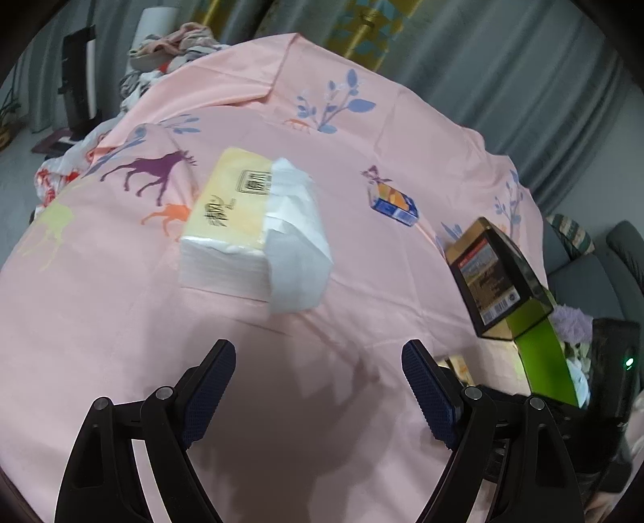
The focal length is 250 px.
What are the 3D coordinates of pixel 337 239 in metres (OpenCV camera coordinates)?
(0.020, -0.039, 0.260)

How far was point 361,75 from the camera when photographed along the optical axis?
1.409ft

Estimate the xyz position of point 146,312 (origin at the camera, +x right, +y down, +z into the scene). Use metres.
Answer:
(-0.109, 0.023, 0.129)

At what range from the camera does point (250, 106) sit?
0.42 meters

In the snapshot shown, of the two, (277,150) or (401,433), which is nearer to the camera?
(401,433)

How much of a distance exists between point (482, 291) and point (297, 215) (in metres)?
0.26

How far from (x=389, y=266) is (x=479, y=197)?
508 mm

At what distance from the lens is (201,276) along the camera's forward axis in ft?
0.48

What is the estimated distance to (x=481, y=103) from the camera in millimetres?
716

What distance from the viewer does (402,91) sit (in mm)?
460

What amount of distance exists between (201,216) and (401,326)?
18.9 cm

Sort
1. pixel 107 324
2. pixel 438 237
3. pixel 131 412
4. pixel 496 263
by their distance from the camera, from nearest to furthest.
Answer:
pixel 131 412 < pixel 107 324 < pixel 496 263 < pixel 438 237

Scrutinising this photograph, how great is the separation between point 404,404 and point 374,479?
65 mm

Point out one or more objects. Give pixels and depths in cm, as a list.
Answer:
- large tissue pack (250,225): 13.8 cm
- dark tin (495,278): 25.5 cm
- small blue box (393,205): 33.2 cm

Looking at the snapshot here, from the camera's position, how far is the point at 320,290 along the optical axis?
0.483ft

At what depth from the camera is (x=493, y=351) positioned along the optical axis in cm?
26.1

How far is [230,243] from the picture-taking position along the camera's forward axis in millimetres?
130

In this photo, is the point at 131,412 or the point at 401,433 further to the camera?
the point at 401,433
